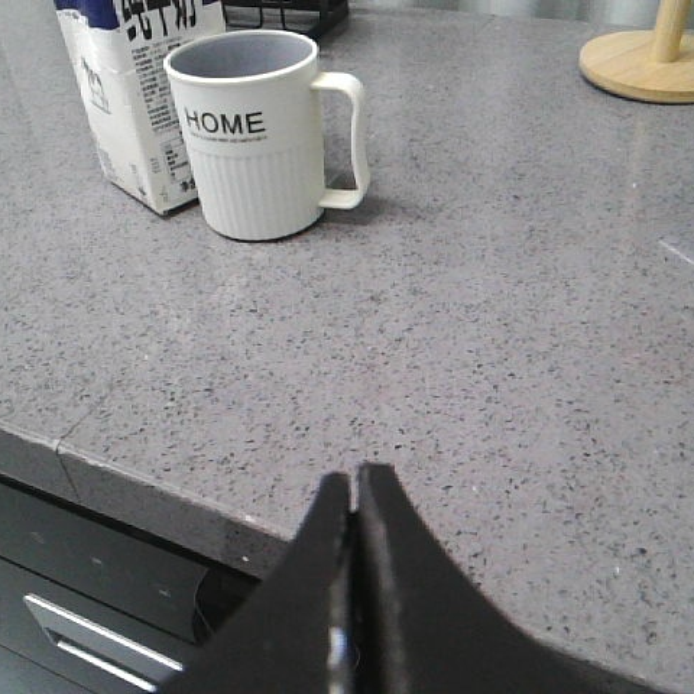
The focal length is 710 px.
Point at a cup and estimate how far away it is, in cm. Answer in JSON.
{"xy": [245, 86], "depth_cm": 35.3}
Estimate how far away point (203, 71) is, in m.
0.404
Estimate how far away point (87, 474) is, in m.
0.304
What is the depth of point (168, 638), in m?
0.423
